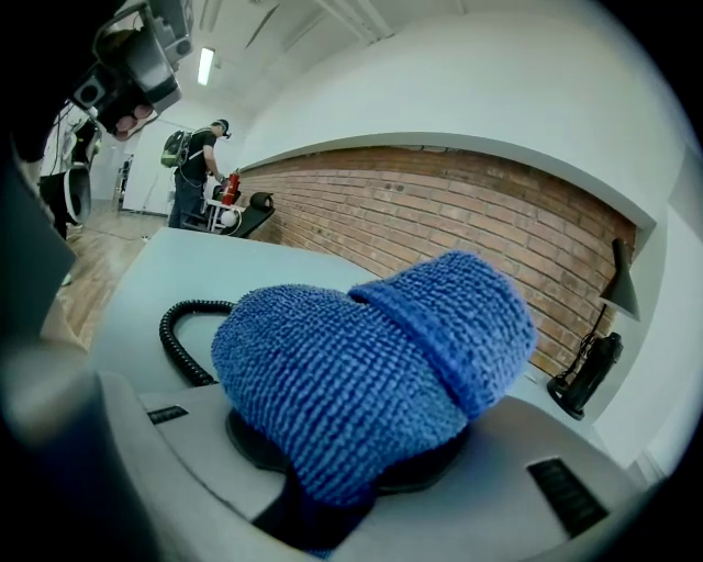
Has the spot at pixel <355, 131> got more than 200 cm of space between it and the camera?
no

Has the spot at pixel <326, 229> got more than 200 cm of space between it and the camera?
no

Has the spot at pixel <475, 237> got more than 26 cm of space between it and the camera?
yes

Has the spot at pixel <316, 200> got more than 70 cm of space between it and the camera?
yes

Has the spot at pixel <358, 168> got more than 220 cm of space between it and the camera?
no

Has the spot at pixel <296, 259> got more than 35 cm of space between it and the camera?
yes

